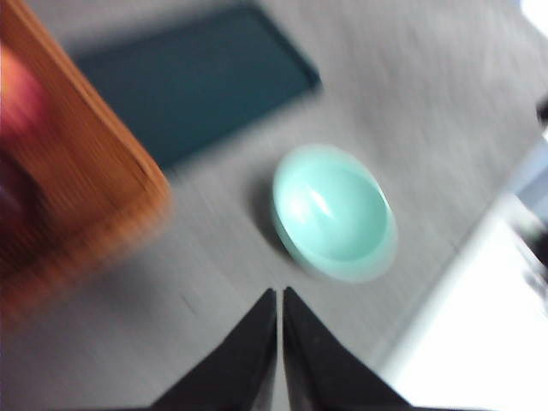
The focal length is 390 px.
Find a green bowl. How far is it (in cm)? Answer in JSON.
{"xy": [336, 213], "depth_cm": 42.9}
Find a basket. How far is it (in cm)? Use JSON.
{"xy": [77, 189], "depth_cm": 34.3}
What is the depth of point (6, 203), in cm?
26.7
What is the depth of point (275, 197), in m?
0.373
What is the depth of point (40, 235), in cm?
31.7
